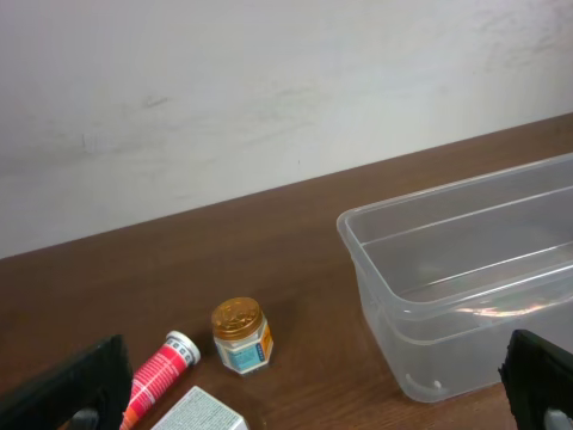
What width must the gripper clear to close on the jar, in inches? Answer in a sentence. -> It measures about 1.7 in.
The jar — depth, in inches? Tell me briefly. -> About 11.5 in from the camera.
